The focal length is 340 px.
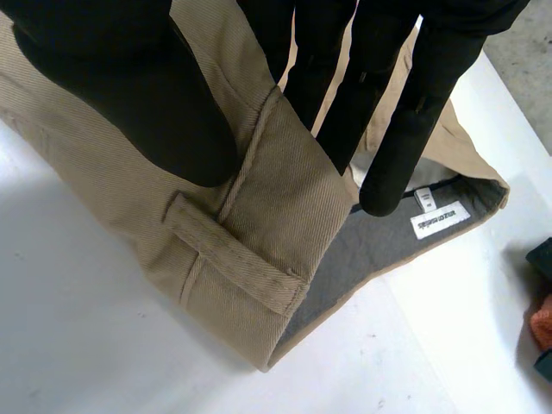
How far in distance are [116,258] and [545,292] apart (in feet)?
1.265

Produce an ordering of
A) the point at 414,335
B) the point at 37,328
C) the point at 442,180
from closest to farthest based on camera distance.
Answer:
the point at 37,328
the point at 414,335
the point at 442,180

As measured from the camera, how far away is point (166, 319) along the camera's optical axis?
0.141 metres

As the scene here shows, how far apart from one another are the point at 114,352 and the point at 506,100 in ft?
2.135

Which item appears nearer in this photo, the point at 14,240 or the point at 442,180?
the point at 14,240

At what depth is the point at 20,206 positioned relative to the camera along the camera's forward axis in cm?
13.0

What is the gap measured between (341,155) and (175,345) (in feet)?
0.343

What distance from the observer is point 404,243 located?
9.62 inches

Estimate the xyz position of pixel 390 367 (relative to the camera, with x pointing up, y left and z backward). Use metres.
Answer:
(-0.094, -0.067, -0.194)

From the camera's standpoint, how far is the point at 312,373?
16.7 cm

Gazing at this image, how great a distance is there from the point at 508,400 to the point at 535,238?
21.0cm

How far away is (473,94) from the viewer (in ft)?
1.526

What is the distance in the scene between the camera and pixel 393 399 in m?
0.187

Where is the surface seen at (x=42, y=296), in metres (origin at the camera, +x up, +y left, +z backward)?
(-0.034, 0.084, -0.122)

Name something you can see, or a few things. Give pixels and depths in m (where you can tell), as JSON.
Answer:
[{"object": "waistband", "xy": [276, 198]}, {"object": "white label", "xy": [440, 220], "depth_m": 0.278}]

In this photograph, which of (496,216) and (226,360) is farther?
(496,216)

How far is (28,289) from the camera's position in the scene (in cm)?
12.1

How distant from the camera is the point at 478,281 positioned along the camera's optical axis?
0.277 m
